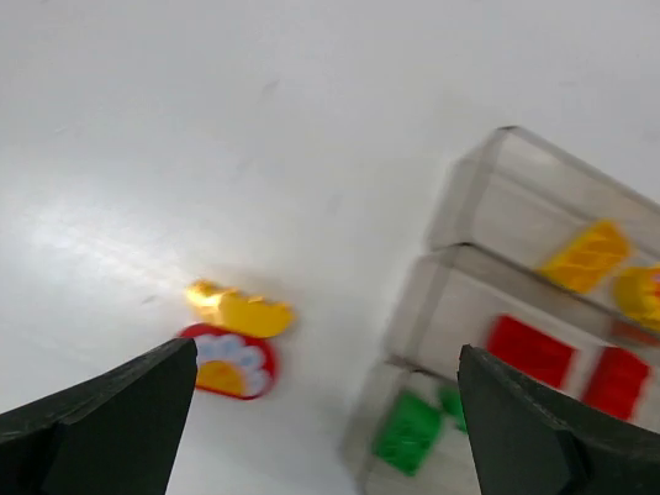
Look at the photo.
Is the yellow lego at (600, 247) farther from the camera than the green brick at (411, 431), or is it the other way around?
That would be the yellow lego.
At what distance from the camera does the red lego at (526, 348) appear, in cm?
Somewhere near 33.8 cm.
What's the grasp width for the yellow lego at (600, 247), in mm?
35 mm or so.
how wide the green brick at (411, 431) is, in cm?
That'd be about 3.6 cm.
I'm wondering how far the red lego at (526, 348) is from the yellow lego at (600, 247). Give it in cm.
Looks like 10.6 cm.
